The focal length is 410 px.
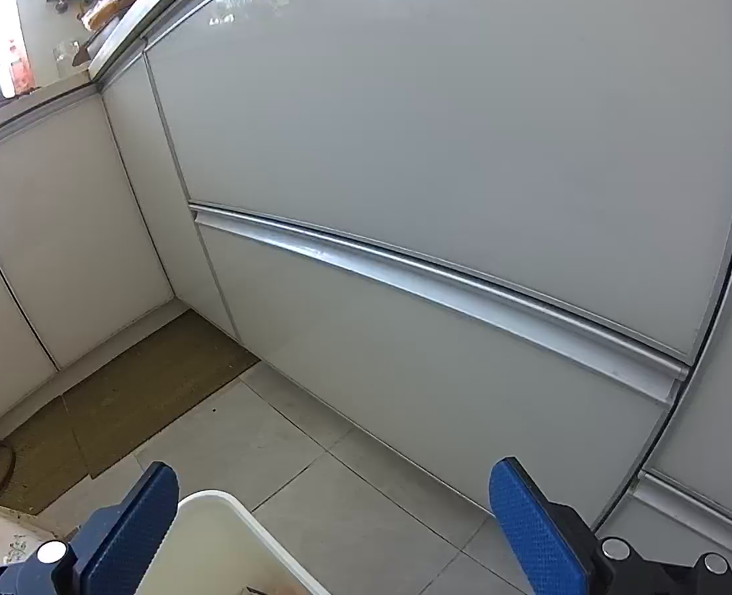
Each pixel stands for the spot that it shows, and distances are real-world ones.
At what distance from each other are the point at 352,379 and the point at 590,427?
334 mm

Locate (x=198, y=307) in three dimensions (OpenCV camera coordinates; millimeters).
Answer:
(-412, 18, 952)

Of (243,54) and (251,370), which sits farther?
(251,370)

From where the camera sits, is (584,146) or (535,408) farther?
(535,408)

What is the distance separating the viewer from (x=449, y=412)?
42.2 centimetres

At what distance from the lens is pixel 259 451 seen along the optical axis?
698mm

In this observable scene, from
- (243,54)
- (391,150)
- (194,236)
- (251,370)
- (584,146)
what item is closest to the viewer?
(584,146)

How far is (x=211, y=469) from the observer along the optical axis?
0.67 metres

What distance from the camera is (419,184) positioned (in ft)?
1.03

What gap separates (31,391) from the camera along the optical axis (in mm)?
801

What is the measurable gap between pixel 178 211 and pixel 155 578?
0.65 metres

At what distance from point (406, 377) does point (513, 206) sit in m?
0.25

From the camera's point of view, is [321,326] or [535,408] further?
[321,326]

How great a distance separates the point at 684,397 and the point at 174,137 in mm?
726

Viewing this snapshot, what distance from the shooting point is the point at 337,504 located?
1.932 feet

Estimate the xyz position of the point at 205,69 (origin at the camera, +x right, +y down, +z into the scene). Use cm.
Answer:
(-19.2, -29.7, 43.1)

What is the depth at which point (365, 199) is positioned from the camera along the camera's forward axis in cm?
36.6

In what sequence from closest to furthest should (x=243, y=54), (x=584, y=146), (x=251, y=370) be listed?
(x=584, y=146) → (x=243, y=54) → (x=251, y=370)

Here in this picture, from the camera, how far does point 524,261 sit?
27.8 cm

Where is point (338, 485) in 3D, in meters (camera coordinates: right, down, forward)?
(-0.043, 0.307, 0.619)

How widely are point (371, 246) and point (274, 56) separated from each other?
0.707ft

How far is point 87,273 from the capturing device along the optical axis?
86.8 cm

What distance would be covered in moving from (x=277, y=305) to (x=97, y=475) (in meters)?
0.56
